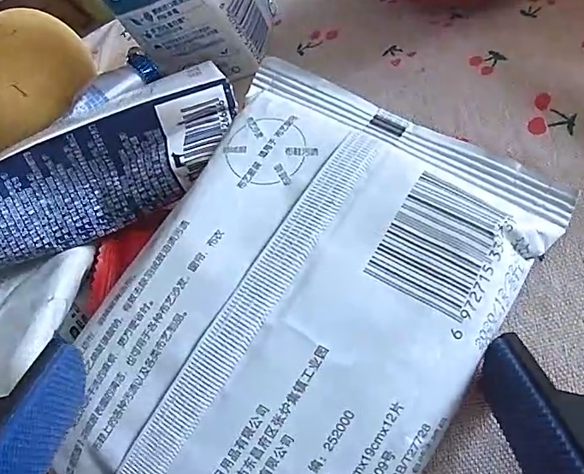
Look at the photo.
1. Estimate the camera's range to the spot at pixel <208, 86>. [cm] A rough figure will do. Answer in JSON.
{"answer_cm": 14}
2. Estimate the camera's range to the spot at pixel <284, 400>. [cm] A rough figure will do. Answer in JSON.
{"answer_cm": 11}
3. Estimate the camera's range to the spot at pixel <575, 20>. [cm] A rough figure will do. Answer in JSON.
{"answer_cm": 15}
